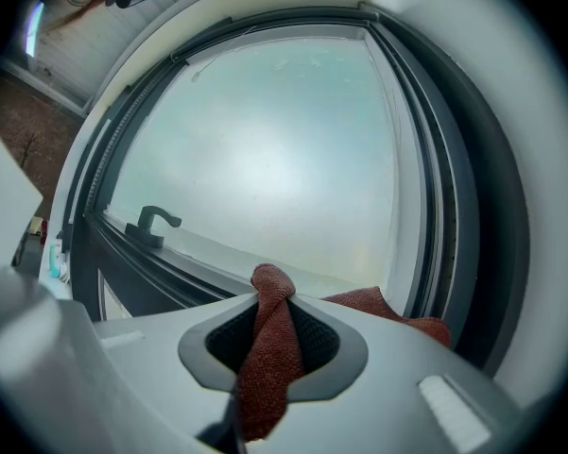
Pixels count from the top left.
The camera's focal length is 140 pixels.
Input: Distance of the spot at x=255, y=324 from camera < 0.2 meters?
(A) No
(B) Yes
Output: (B)
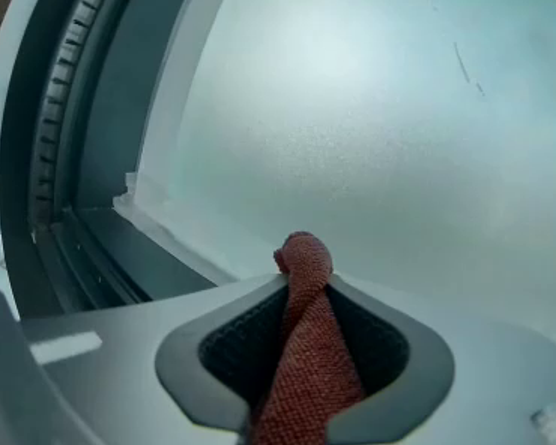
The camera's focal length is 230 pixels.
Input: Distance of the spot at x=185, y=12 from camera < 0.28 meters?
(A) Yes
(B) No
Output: (A)
